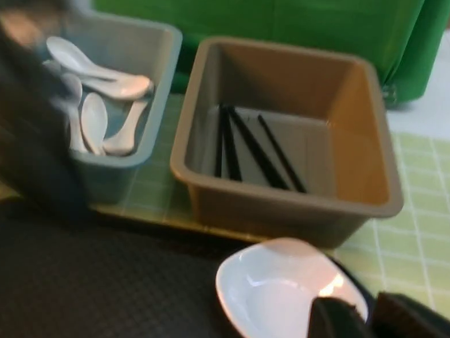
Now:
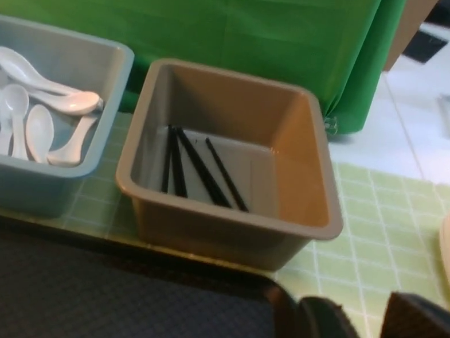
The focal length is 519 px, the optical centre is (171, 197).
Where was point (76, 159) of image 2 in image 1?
[130, 146]
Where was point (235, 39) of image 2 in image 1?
[285, 12]
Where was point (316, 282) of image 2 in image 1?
[377, 258]
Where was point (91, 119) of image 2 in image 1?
[143, 103]
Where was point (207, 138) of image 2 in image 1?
[259, 115]
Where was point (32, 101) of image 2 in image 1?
[85, 89]
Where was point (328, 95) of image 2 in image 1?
[386, 63]
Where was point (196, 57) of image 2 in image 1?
[245, 33]
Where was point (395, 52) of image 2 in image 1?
out of view
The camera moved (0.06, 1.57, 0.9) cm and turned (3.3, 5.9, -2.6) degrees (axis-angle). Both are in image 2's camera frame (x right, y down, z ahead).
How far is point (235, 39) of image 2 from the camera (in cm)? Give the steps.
In image 1: (285, 12)
Lens distortion: small
Corrected for the turn = (285, 12) rotated by (-3.3, -5.9, 2.6) degrees = (236, 52)
Parallax in y = 52 - 39 = 13 px
Pixels from centre = 52 - 197 = -145 px
Depth = (focal length * move down - pixels from centre * move ahead) / parallax = (519 * 1.57 - (-145) * 0.9) / 13 = (814.83 - (-130.5)) / 13 = 945.33 / 13 = 72.7 cm
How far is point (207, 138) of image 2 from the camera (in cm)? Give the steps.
In image 1: (259, 115)
Lens distortion: small
Corrected for the turn = (259, 115) rotated by (-3.3, -5.9, 2.6) degrees = (207, 149)
Parallax in y = 149 - 138 = 11 px
Pixels from centre = 149 - 197 = -48 px
Depth = (focal length * move down - pixels from centre * move ahead) / parallax = (519 * 1.57 - (-48) * 0.9) / 11 = (814.83 - (-43.2)) / 11 = 858.03 / 11 = 78.0 cm
